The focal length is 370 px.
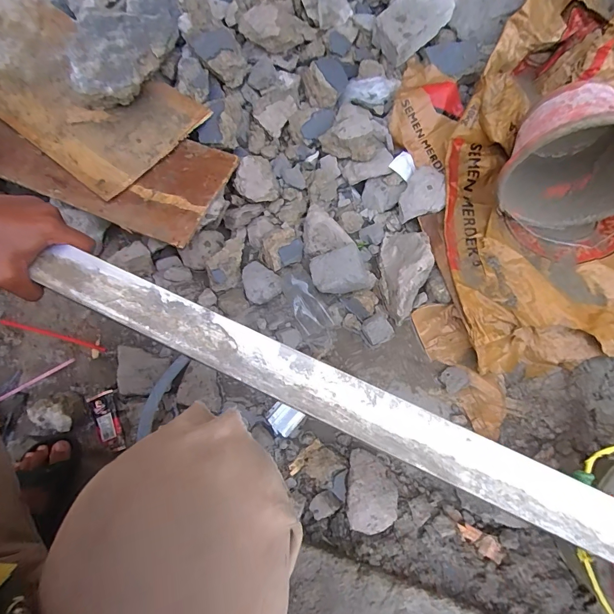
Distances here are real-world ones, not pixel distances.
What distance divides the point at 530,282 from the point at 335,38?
0.707 metres

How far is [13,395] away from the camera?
0.725m

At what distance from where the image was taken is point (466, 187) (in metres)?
0.768

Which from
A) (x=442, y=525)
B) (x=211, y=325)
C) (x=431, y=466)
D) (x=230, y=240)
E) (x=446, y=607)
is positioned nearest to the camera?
(x=431, y=466)

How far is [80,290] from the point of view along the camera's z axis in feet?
1.258

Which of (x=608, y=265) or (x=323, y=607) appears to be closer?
(x=323, y=607)

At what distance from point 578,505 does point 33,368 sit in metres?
0.907

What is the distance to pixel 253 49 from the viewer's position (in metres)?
0.872

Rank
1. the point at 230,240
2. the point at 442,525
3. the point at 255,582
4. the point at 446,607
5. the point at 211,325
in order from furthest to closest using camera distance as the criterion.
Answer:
1. the point at 230,240
2. the point at 442,525
3. the point at 446,607
4. the point at 211,325
5. the point at 255,582

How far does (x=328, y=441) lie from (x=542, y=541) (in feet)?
1.191

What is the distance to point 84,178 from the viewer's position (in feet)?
2.494

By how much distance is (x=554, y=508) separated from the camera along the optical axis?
318 millimetres

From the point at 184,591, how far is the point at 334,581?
42.3 centimetres

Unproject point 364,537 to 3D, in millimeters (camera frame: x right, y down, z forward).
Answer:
(89, 358, 573)

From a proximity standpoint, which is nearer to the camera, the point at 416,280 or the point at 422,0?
the point at 416,280

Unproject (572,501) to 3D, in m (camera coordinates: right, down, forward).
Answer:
(0.231, 0.169, 0.322)

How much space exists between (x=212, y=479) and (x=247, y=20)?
1005mm

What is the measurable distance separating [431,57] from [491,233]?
0.470m

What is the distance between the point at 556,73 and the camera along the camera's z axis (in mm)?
852

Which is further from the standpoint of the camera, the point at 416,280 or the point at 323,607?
the point at 416,280

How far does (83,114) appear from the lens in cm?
80.8

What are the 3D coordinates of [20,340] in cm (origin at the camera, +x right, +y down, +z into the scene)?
(-60.4, 7.1, 77.9)

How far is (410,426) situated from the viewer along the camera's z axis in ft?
1.113
